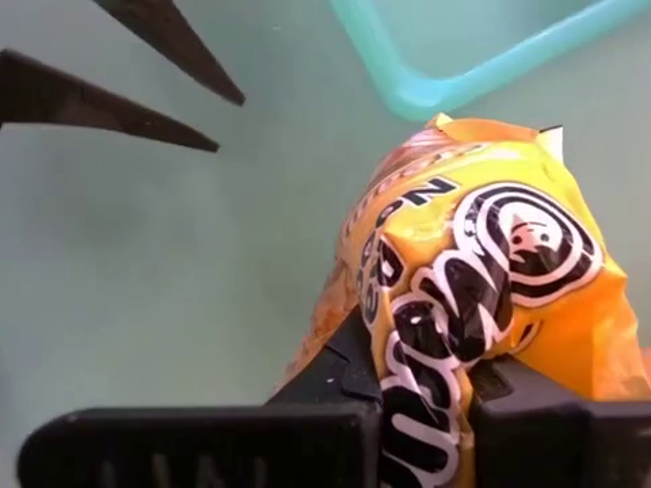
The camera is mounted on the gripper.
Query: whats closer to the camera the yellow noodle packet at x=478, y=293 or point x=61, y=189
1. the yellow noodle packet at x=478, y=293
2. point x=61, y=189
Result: 1
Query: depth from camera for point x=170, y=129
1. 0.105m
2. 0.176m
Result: 2
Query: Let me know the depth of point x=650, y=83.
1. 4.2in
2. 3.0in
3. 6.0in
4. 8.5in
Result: 4
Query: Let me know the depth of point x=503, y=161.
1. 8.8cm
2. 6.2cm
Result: 1
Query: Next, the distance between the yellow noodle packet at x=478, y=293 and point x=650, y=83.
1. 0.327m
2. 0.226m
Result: 2
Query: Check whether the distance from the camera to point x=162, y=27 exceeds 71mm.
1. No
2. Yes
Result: 2
